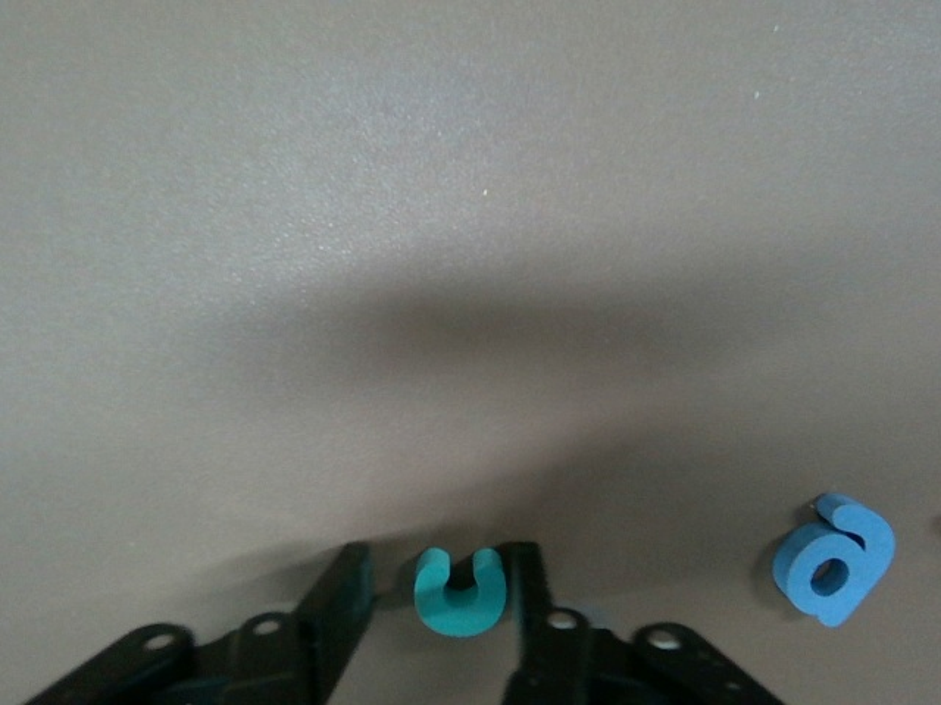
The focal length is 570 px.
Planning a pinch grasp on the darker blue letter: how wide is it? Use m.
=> about 0.03 m
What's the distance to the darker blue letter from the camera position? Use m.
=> about 0.16 m
